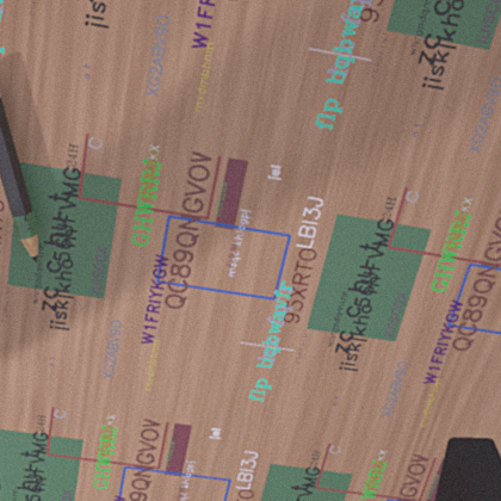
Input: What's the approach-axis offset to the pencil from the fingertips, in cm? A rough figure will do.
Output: Approximately 20 cm
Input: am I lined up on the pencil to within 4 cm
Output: No
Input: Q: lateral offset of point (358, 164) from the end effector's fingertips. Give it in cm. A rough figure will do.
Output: Right by 6 cm
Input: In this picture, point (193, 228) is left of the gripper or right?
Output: Left
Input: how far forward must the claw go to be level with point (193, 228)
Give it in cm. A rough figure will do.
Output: Approximately 21 cm
